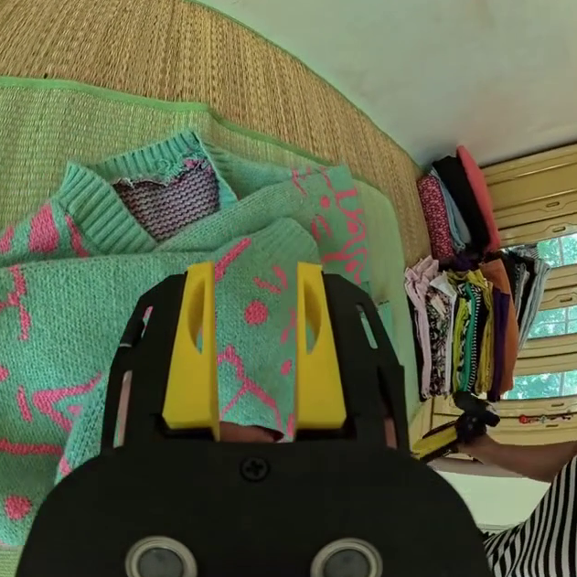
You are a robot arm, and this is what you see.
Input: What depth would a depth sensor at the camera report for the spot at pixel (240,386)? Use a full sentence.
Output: Relative to the camera, the spot at pixel (240,386) sits at a depth of 210 mm.
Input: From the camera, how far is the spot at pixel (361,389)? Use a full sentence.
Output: Seen from the camera, the spot at pixel (361,389) lies at a depth of 73 mm.
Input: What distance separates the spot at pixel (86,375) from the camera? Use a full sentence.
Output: The depth of the spot at pixel (86,375) is 149 mm.
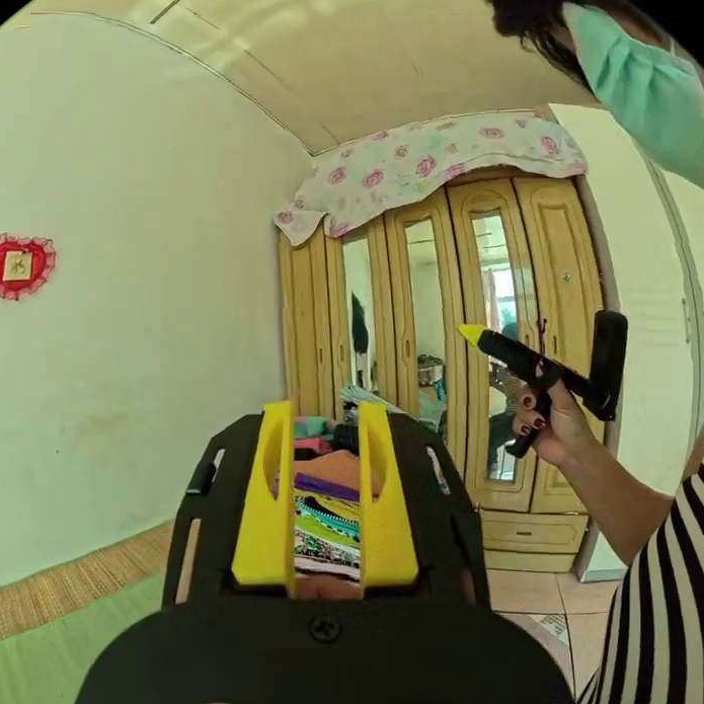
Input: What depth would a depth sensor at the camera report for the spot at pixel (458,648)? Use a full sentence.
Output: Relative to the camera, the spot at pixel (458,648) sits at a depth of 33 mm.
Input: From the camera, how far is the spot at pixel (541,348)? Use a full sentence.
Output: Seen from the camera, the spot at pixel (541,348) lies at a depth of 1151 mm.
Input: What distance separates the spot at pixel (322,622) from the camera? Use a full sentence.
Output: The depth of the spot at pixel (322,622) is 38 mm.
